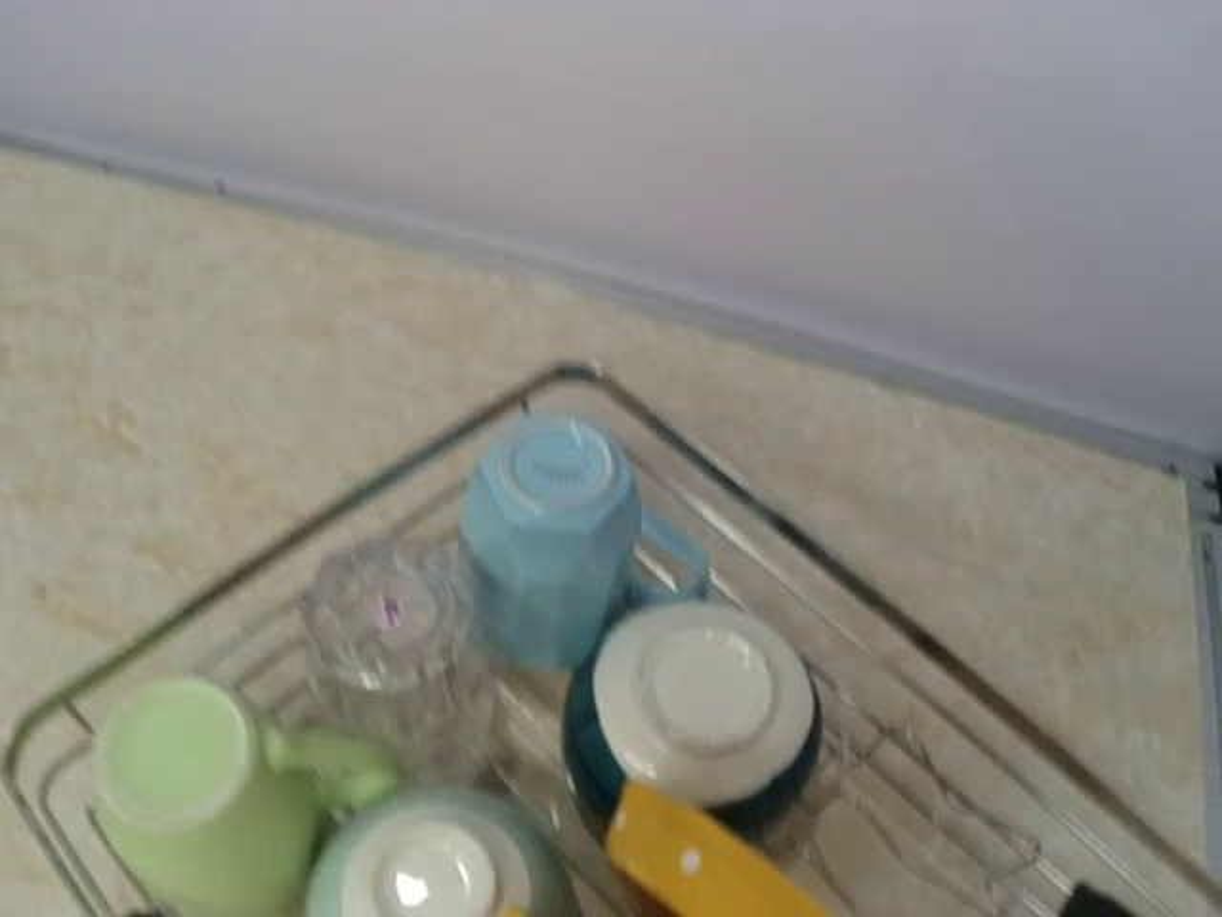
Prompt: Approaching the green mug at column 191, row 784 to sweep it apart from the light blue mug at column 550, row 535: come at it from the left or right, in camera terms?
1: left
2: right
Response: 2

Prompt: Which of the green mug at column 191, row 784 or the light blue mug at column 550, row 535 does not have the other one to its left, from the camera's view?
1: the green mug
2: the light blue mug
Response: 1

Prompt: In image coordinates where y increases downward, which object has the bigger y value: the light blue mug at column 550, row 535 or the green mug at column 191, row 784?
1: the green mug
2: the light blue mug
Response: 1

